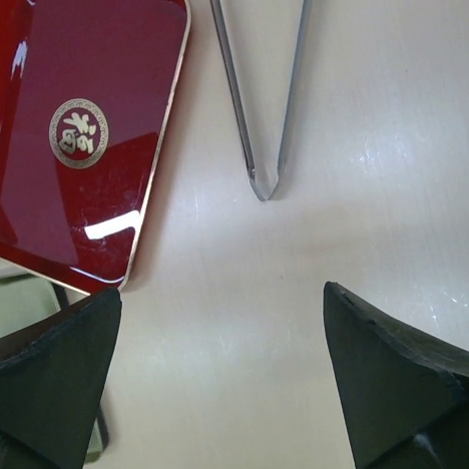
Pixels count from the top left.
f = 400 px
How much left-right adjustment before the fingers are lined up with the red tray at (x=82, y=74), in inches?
Left by 4.5 inches
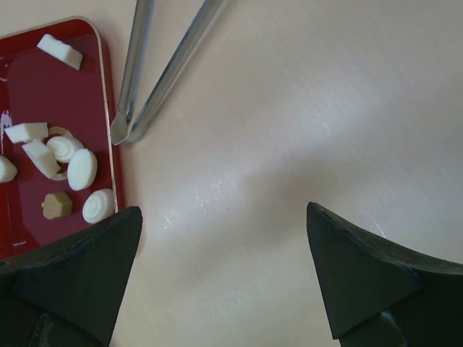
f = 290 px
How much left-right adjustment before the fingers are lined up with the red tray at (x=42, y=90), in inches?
Left by 7.6 inches
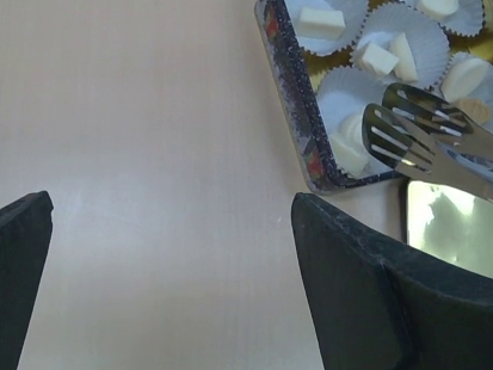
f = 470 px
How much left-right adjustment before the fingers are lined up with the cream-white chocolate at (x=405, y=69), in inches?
Right by 6.7 inches
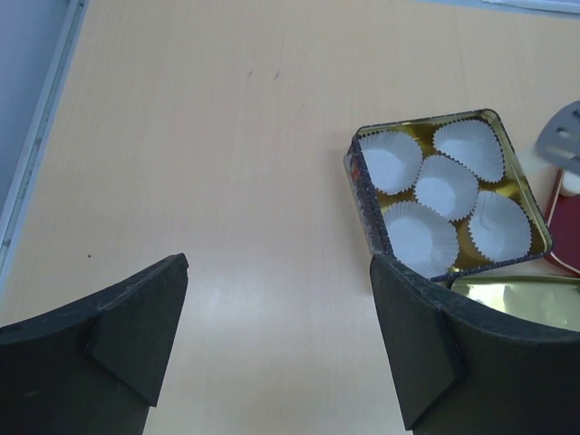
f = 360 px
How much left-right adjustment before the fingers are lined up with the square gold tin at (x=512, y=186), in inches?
Right by 9.7 inches
